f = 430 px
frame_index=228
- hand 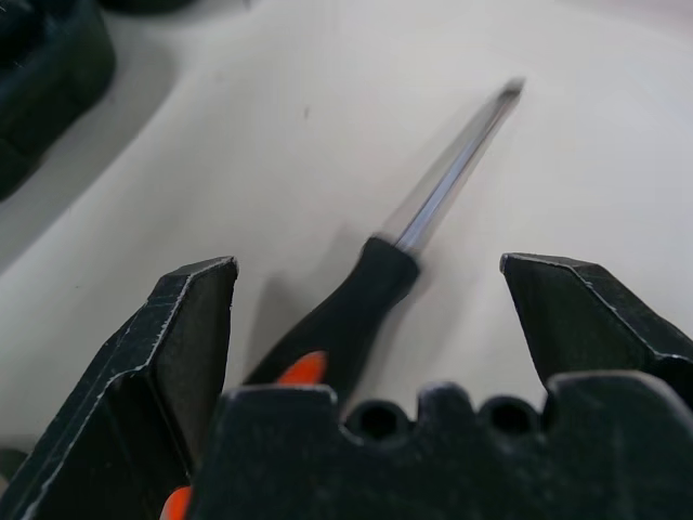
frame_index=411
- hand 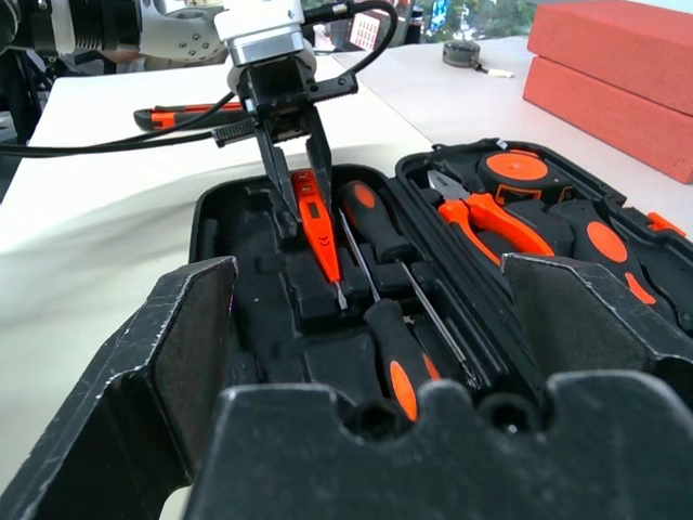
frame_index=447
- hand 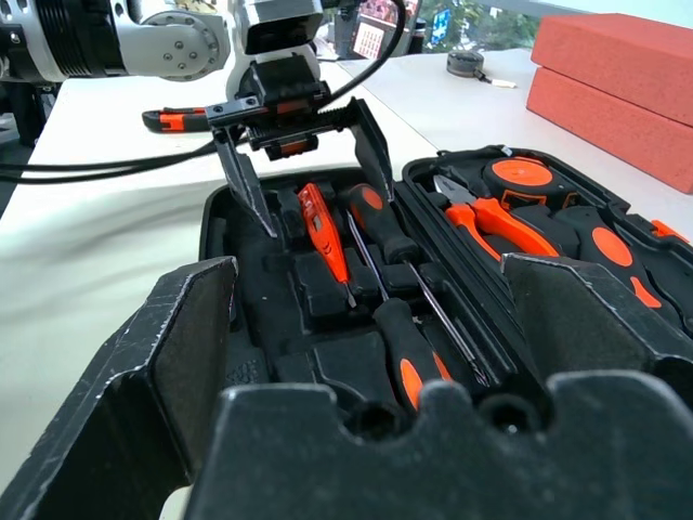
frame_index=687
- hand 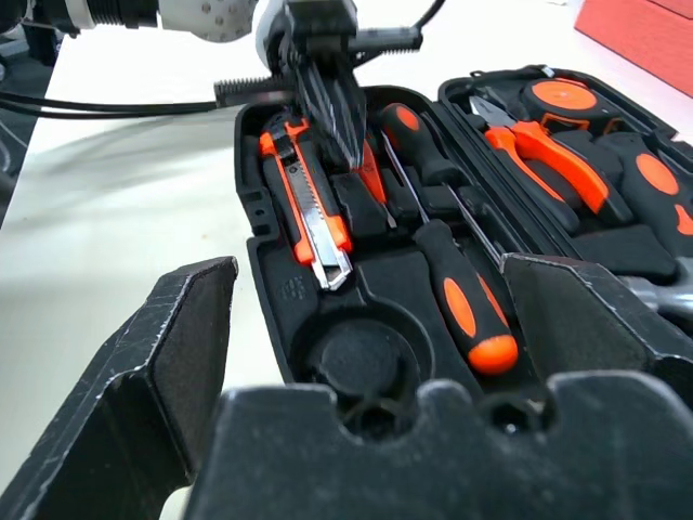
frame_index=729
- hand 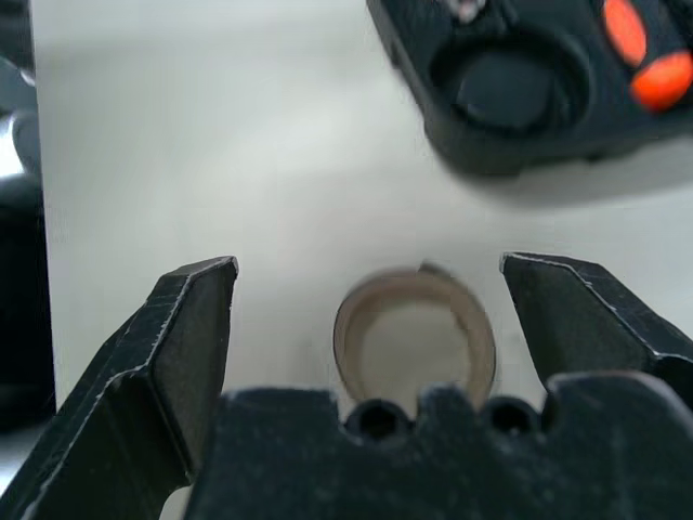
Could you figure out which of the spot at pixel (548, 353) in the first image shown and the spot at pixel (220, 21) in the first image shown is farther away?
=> The spot at pixel (220, 21) in the first image shown
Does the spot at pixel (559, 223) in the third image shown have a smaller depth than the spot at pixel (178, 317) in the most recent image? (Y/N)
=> N
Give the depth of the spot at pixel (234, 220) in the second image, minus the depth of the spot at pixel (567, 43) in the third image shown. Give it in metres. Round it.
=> -0.15 m
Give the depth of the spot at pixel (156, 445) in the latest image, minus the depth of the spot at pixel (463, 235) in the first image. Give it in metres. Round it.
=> -0.06 m
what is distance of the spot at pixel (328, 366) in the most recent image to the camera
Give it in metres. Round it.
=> About 0.14 m
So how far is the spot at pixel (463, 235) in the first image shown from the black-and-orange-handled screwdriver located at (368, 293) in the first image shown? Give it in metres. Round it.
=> About 0.03 m
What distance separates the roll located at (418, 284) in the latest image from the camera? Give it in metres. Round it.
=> About 0.14 m
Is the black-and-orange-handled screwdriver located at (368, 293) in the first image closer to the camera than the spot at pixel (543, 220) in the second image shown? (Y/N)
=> Y
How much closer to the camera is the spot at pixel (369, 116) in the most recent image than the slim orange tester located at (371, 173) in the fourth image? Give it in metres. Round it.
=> 0.09 m
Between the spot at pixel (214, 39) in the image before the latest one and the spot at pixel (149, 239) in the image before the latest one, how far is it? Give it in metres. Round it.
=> About 0.15 m
